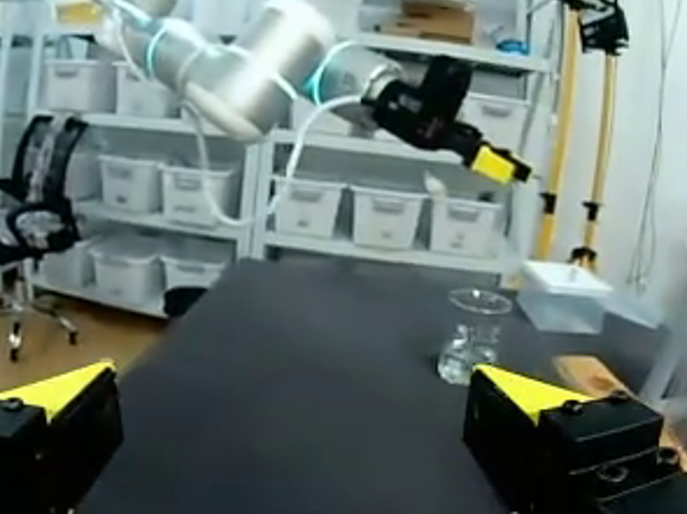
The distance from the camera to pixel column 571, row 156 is 227.9 cm.
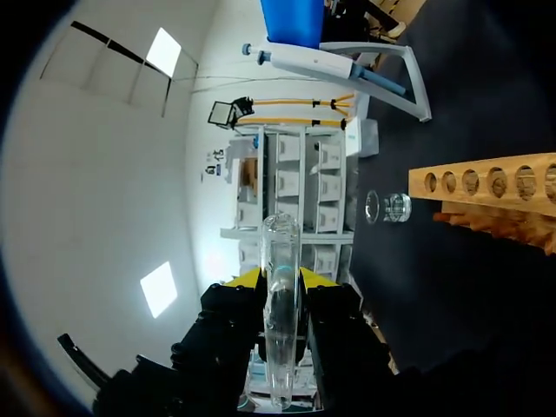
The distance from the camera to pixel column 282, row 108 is 215.3 cm.
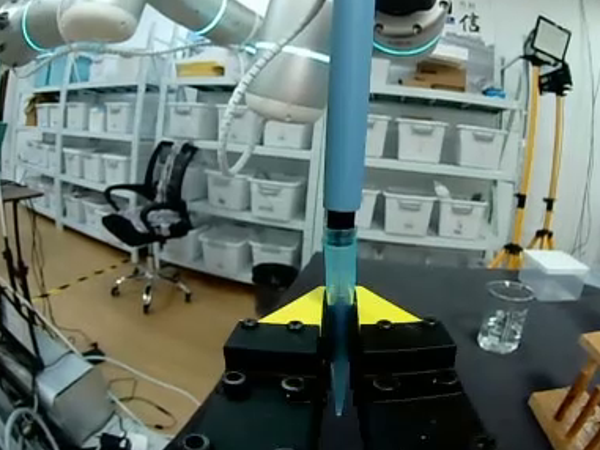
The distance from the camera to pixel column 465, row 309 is 47.9 cm.
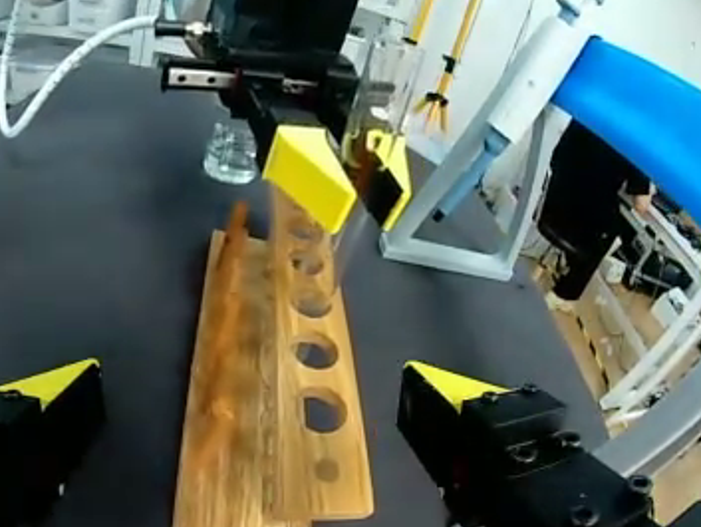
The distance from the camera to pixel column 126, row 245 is 29.7 cm.
